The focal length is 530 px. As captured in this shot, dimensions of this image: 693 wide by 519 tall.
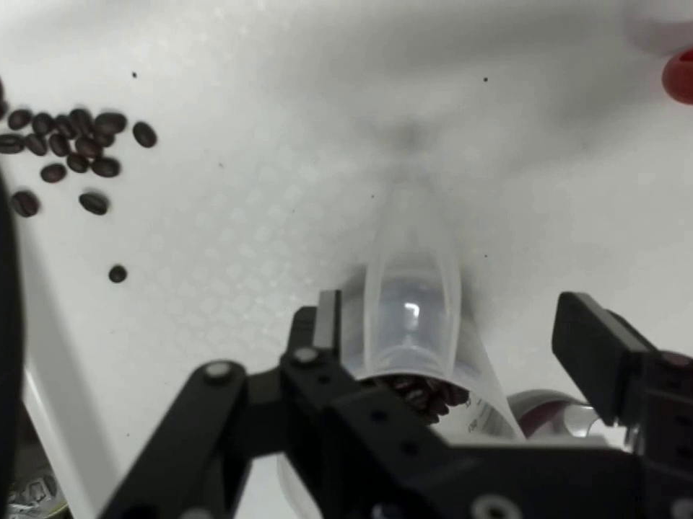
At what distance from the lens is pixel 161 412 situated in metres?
0.284

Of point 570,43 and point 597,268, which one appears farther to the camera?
point 597,268

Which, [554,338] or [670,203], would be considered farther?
[670,203]

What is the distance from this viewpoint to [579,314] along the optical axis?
149 millimetres

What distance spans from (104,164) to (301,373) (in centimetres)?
16.0

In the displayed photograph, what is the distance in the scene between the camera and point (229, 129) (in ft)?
0.726

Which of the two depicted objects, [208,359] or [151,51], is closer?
[151,51]

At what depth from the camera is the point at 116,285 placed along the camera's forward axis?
10.03 inches

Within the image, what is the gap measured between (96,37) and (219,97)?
52mm

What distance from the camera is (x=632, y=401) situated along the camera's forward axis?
10.9 cm

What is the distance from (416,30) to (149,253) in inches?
5.99

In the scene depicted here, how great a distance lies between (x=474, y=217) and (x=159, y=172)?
0.453ft

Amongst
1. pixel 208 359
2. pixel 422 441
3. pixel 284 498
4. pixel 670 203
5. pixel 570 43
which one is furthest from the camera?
pixel 284 498

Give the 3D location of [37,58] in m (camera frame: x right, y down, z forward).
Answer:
(-0.125, -0.082, 0.215)

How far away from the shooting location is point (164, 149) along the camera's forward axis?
0.227 meters

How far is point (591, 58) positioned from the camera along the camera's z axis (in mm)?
201

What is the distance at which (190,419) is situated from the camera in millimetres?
100

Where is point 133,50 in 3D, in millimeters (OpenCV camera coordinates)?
(-85, -83, 211)

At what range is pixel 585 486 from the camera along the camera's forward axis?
8.7 cm

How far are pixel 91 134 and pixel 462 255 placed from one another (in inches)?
6.63

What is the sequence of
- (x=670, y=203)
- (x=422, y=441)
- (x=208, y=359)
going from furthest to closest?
(x=208, y=359) → (x=670, y=203) → (x=422, y=441)

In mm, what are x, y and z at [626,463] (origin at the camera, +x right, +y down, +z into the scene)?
(47, 35, 90)
